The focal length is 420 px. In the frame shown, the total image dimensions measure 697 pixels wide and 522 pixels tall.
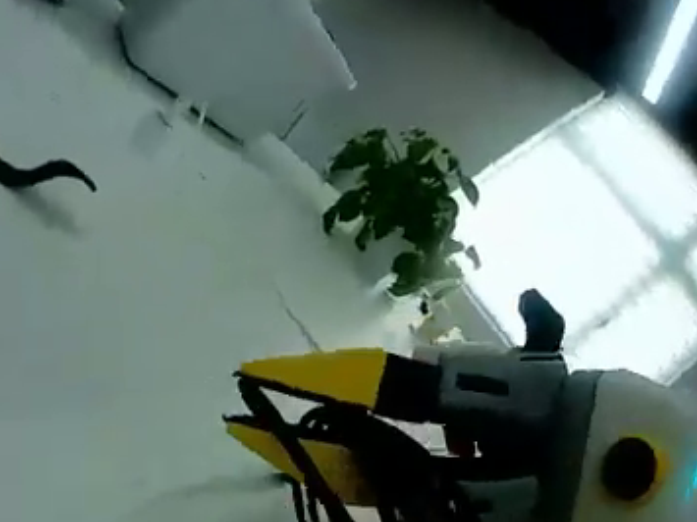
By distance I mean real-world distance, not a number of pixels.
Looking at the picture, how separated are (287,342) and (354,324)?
220 mm

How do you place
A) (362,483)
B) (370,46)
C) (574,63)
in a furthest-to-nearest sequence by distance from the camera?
(370,46), (574,63), (362,483)

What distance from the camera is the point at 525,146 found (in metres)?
2.524

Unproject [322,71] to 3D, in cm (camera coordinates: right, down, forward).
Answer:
(-6.1, -34.3, 69.5)

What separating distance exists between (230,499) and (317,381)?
11.4 cm

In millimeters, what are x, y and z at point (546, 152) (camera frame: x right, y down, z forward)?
(1278, -784, 2493)

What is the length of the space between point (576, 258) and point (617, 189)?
579 mm

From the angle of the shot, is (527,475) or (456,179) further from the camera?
(456,179)

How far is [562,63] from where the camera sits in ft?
8.516

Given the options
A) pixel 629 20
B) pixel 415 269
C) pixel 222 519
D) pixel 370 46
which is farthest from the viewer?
pixel 370 46

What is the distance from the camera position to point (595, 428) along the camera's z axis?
10.9cm

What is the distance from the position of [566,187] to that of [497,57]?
121.7 centimetres

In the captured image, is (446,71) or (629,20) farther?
(446,71)

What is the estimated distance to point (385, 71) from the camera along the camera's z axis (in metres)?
3.074

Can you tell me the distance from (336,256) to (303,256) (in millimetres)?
206

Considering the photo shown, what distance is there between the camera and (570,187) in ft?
7.811

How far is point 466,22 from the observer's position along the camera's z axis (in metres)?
2.988

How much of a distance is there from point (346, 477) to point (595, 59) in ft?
11.103

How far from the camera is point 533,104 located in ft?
8.497

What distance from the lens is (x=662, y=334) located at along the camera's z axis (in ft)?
6.375

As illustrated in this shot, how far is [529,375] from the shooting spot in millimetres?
136

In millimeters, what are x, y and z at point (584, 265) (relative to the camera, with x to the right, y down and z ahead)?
(1426, -11, 2241)

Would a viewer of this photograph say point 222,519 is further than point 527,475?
Yes
